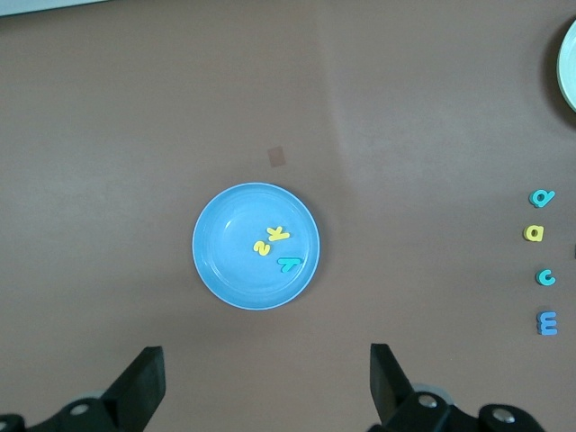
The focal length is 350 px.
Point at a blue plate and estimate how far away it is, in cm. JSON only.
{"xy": [250, 218], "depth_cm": 55.5}
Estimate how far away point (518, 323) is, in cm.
54.7
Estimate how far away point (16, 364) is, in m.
0.592
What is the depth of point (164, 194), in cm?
56.6
